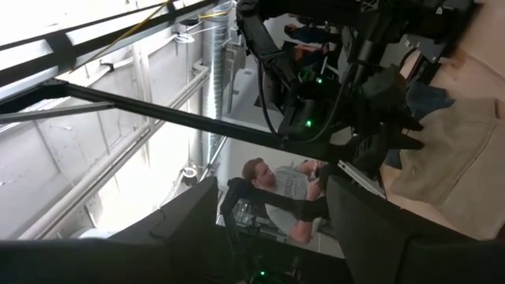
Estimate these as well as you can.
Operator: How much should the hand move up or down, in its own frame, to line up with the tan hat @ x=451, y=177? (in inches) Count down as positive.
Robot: 4.3
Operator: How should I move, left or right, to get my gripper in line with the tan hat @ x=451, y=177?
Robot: right
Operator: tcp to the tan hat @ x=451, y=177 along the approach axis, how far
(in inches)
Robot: 8.4
